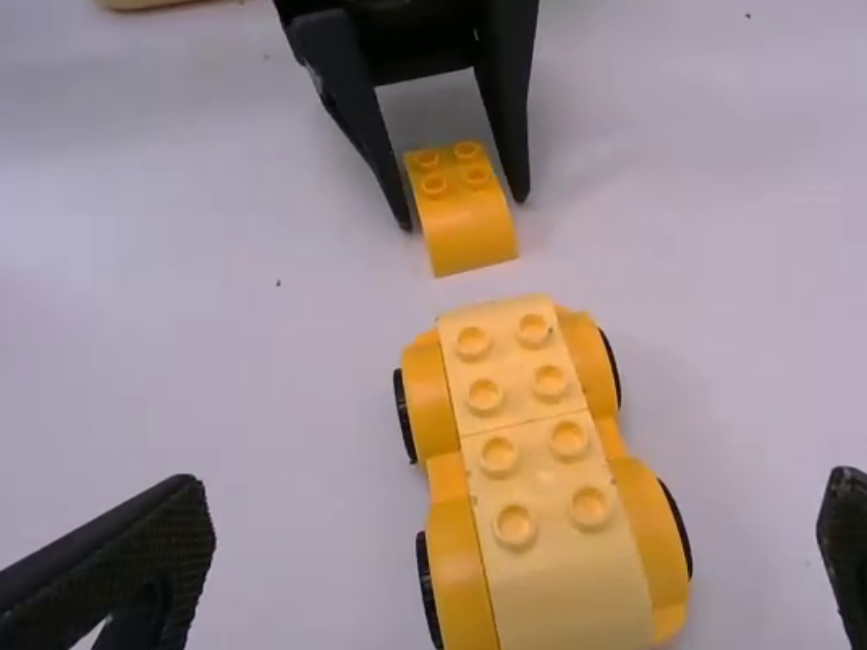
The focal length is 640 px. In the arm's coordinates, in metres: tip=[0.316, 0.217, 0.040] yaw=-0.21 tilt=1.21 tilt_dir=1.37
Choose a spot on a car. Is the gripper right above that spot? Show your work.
Car: at (531, 445)
Where the gripper would land: (520, 597)
Gap right in the image ≈ 0.002 m
Gap up in the image ≈ 0.032 m
Image right, in the arm's axes = (cos(yaw), sin(yaw)) = (cos(-0.21), sin(-0.21)) = (0.978, -0.208)
Image up, in the arm's axes = (-sin(yaw), cos(yaw)) = (0.208, 0.978)
Move = gap right · image right + gap up · image up = 0.002 · (0.978, -0.208) + 0.032 · (0.208, 0.978) = (0.009, 0.031) m
Goal = tip + move = (0.316, 0.217) + (0.009, 0.031) = (0.325, 0.248) m
Distance to move = √(0.009² + 0.031²) = 0.032 m
Lined up (within 0.02 m)? 0.032 ≥ 0.02, so no
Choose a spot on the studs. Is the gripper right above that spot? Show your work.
Studs: at (515, 524)
Where the gripper would land: (520, 597)
Gap right in the image ≈ -0.001 m
Gap up in the image ≈ 0.014 m
Image right, in the arm's axes = (cos(yaw), sin(yaw)) = (cos(-0.21), sin(-0.21)) = (0.978, -0.208)
Image up, in the arm's axes = (-sin(yaw), cos(yaw)) = (0.208, 0.978)
Move = gap right · image right + gap up · image up = -0.001 · (0.978, -0.208) + 0.014 · (0.208, 0.978) = (0.002, 0.014) m
Goal = tip + move = (0.316, 0.217) + (0.002, 0.014) = (0.318, 0.231) m
Distance to move = √(0.002² + 0.014²) = 0.014 m
Lined up (within 0.02 m)? 0.014 < 0.02, so yes
